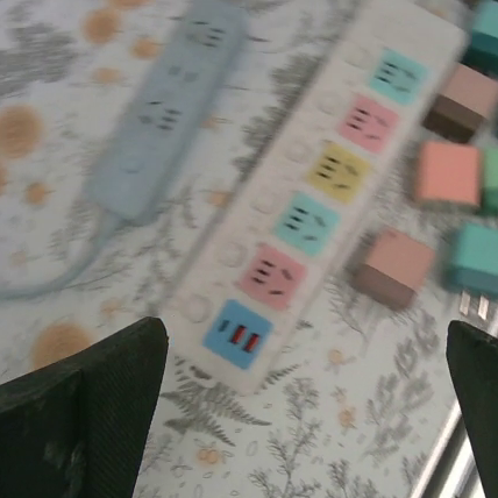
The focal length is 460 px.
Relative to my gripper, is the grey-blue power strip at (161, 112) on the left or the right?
Left.
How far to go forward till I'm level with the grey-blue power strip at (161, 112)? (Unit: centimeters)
Approx. 20.5 centimeters.
